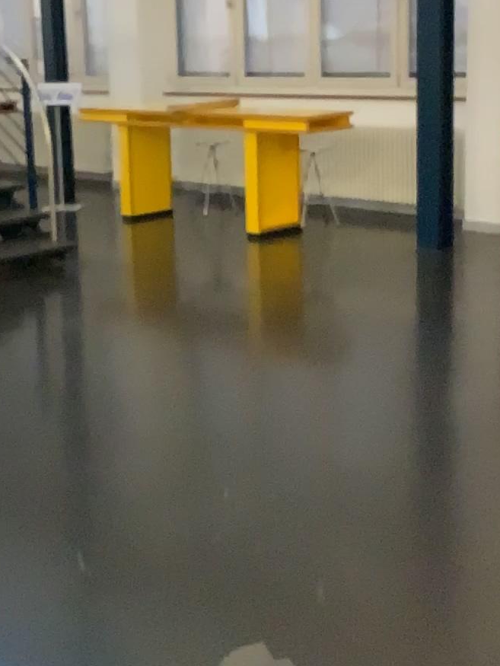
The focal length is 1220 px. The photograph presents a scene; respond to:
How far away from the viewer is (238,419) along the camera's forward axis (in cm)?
472

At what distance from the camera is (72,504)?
401 centimetres

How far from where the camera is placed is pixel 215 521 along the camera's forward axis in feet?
12.7

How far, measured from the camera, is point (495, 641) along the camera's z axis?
3.14 metres

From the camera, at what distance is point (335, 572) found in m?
3.52
